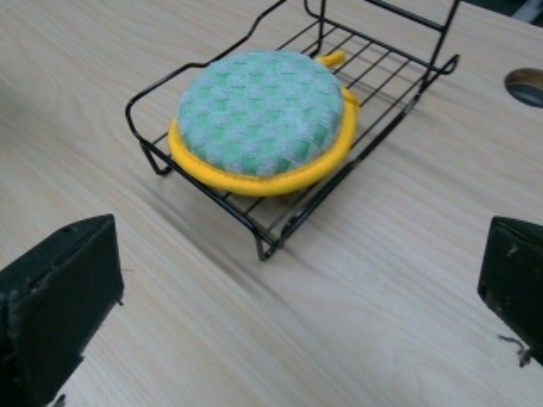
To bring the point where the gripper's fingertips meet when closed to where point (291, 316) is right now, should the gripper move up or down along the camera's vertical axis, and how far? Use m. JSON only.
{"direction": "down", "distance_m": 0.061}

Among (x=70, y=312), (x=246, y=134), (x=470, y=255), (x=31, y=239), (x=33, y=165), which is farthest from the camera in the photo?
(x=33, y=165)

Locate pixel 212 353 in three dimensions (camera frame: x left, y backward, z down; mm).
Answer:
(34, -212, 87)

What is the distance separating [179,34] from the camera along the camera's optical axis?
38.2 centimetres

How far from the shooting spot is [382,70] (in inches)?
13.16

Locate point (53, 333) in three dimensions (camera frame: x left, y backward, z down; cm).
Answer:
(3.8, -6.3, 2.3)

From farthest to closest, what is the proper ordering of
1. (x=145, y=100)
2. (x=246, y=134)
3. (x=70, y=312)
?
(x=145, y=100) > (x=246, y=134) > (x=70, y=312)

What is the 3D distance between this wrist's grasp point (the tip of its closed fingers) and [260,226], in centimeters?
14.4

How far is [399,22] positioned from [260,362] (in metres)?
0.35

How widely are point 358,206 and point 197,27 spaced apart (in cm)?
26.5

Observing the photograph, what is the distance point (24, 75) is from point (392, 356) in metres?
0.41

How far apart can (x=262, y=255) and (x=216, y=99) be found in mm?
103

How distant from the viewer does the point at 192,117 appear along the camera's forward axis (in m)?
0.23

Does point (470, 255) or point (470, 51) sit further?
point (470, 51)

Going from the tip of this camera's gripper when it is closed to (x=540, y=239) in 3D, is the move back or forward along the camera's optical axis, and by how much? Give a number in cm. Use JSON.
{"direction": "back", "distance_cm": 3.9}

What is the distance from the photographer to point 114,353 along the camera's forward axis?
215mm

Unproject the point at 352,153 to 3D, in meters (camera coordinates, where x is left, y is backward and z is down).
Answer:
(-0.062, -0.286, -0.039)

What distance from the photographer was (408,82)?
0.33 m

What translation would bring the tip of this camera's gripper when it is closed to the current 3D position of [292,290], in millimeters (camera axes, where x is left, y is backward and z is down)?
(-6, -117, 48)

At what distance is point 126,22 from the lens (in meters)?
0.40

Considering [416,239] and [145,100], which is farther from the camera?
[145,100]

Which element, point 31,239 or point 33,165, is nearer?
point 31,239

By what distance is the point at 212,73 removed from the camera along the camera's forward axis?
0.25 meters

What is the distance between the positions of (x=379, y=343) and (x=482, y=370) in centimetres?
5.5

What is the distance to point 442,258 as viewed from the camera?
23.6 centimetres

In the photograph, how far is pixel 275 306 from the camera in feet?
0.74

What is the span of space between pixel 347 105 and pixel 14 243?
0.825 ft
